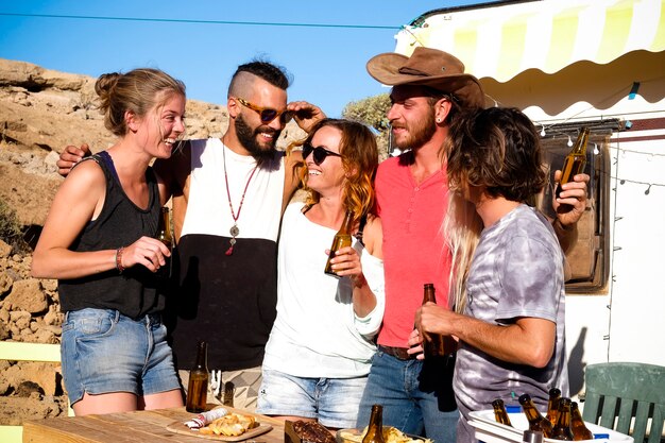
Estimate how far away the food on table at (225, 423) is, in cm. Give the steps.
Edge pixels: (200, 428), (255, 427)
Actual size: about 23.0 cm
Apparent size = sqrt((255 - 200)^2 + (428 - 427)^2) = 55 px
Focal length: about 810 px
Distance from the camera = focal length * actual size / apparent size = 810 * 23.0 / 55 = 338.7 cm
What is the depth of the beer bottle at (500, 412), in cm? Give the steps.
Edge pixels: (498, 398), (507, 426)
Actual size: about 9.8 cm
Apparent size = sqrt((507 - 498)^2 + (426 - 398)^2) = 29 px
Distance from the camera = focal length * actual size / apparent size = 810 * 9.8 / 29 = 273.7 cm
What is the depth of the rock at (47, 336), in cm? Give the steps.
Edge pixels: (34, 336), (57, 336)
Actual size: about 34.3 cm
Apparent size = 57 - 34 = 23 px
Distance from the camera = focal length * actual size / apparent size = 810 * 34.3 / 23 = 1208.0 cm
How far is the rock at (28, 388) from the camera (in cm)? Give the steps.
Edge pixels: (15, 392), (43, 388)
Actual size: about 37.1 cm
Apparent size = sqrt((43 - 15)^2 + (392 - 388)^2) = 28 px
Distance from the camera = focal length * actual size / apparent size = 810 * 37.1 / 28 = 1073.2 cm
